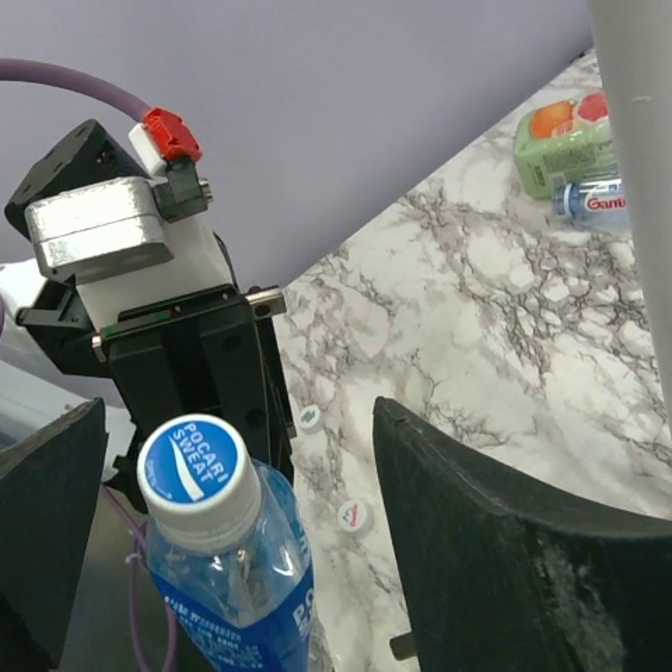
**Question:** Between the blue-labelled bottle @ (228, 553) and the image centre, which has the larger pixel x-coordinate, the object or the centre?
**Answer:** the centre

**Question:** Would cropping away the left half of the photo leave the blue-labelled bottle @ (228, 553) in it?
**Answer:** no

